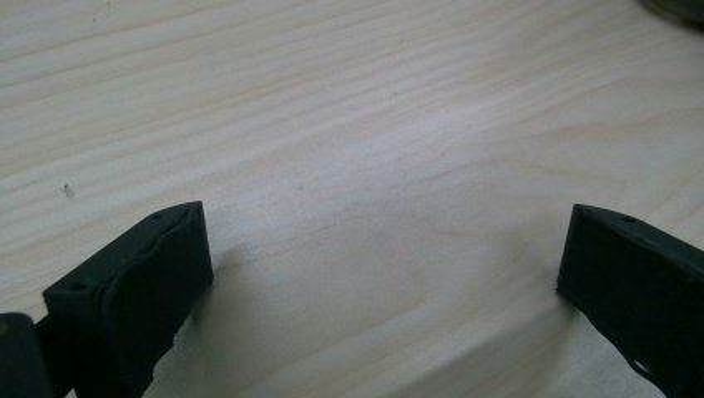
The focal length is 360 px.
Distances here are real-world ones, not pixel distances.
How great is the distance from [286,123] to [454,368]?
8.7cm

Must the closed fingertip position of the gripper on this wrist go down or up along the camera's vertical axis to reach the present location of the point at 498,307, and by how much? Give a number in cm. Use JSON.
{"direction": "down", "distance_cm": 2.0}

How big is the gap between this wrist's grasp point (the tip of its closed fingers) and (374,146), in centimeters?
2.4

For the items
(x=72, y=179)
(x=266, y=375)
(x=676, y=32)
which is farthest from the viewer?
(x=676, y=32)

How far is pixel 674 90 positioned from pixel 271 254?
14.6cm

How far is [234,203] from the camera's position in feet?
0.35

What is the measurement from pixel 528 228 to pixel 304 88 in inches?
3.33

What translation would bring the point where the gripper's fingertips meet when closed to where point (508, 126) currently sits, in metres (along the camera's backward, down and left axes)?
(-0.004, -0.031, -0.042)

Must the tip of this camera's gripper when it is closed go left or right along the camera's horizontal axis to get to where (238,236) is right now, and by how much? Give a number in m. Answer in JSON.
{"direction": "left", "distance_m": 0.041}

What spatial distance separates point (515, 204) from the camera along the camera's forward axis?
10.5 cm

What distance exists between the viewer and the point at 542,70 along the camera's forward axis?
129 millimetres

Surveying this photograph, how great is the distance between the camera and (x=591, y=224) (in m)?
0.07

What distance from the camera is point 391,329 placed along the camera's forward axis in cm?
9.0

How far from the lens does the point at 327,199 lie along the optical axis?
0.347ft

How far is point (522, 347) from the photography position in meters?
0.09

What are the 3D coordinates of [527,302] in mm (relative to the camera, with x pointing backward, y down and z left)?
(-92, 27, -45)

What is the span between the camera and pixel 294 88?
0.13 meters

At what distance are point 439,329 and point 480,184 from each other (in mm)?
44

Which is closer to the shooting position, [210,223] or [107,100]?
[210,223]

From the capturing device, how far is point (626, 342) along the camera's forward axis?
0.07 metres

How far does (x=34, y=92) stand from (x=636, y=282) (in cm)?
18.3

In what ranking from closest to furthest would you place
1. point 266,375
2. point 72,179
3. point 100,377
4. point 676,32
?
1. point 100,377
2. point 266,375
3. point 72,179
4. point 676,32

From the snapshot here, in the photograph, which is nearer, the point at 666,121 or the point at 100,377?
the point at 100,377

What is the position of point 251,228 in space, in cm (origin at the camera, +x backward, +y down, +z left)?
(-10.2, 0.8, 2.8)

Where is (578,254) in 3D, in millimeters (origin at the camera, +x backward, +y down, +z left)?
(-78, 12, -50)
